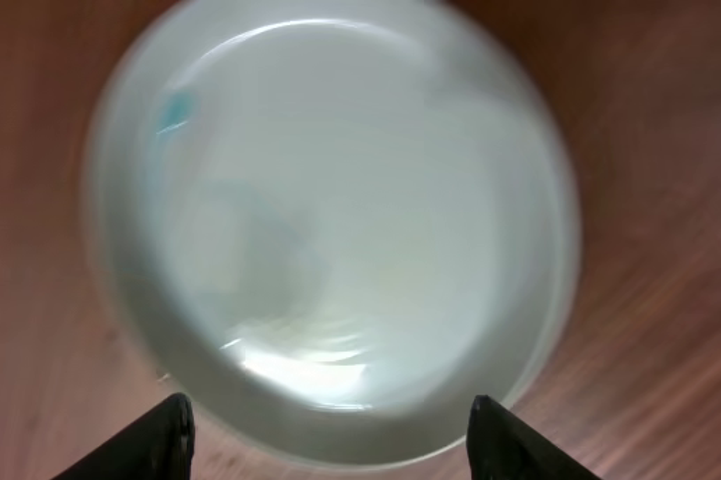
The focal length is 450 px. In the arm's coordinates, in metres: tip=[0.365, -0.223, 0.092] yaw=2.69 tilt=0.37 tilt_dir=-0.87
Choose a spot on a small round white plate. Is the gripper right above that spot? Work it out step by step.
Small round white plate: at (329, 200)
Going straight down, the gripper lands at: (410, 276)
Offset right in the picture ≈ -0.035 m
Offset up in the picture ≈ 0.029 m
Picture right, in the arm's axes = (cos(yaw), sin(yaw)) = (cos(2.69), sin(2.69)) = (-0.900, 0.436)
Picture up, in the arm's axes = (-sin(yaw), cos(yaw)) = (-0.436, -0.900)
Move = offset right * picture right + offset up * picture up = -0.035 * (-0.900, 0.436) + 0.029 * (-0.436, -0.900) = (0.019, -0.041) m
New position = tip + move = (0.365, -0.223) + (0.019, -0.041) = (0.384, -0.264) m
Distance to move = sqrt(0.019^2 + (-0.041)^2) = 0.045 m
Lined up (within 0.02 m)? 0.045 >= 0.02, so no
